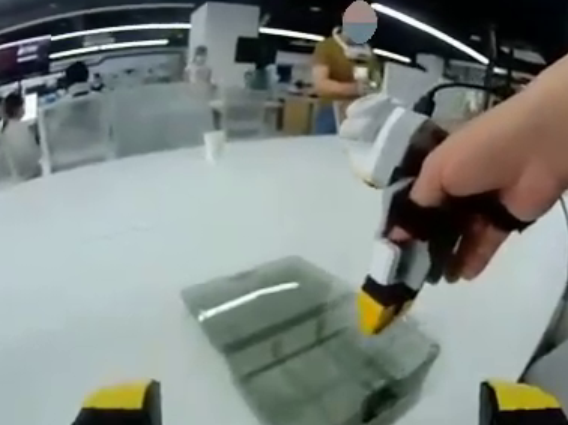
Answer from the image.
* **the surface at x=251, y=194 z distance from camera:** 71.1 centimetres
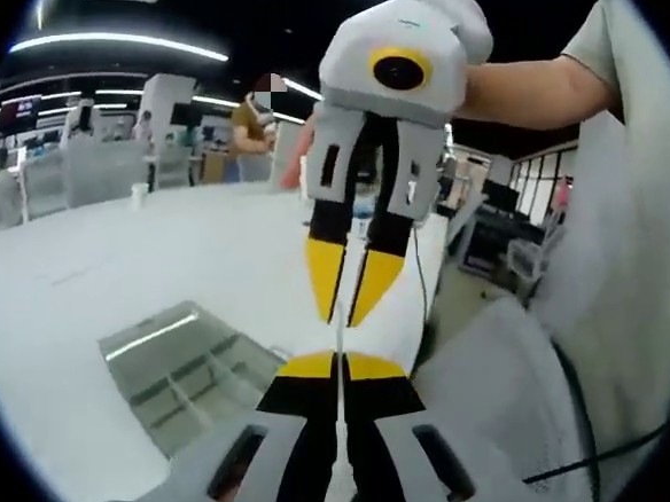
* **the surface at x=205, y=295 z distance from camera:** 36.7 centimetres
